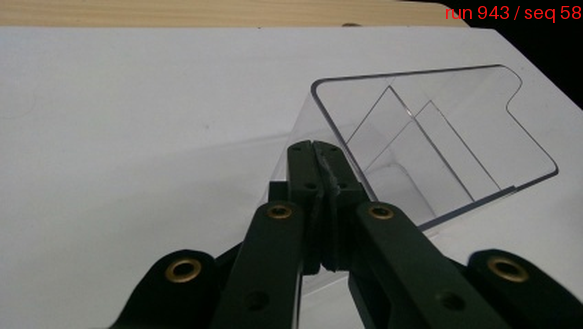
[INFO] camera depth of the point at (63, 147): 0.17 m
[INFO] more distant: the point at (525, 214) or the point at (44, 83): the point at (525, 214)
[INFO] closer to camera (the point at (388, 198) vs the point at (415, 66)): the point at (388, 198)
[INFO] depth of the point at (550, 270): 0.23 m
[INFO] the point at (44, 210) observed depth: 0.15 m
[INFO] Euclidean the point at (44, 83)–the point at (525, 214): 0.38 m
